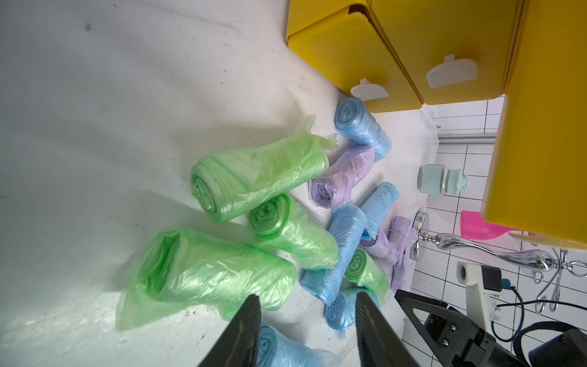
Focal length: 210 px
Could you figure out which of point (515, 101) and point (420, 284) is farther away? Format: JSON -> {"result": "point (420, 284)"}
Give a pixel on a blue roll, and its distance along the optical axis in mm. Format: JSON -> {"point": [279, 349], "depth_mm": 173}
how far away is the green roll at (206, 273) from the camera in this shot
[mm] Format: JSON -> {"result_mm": 116}
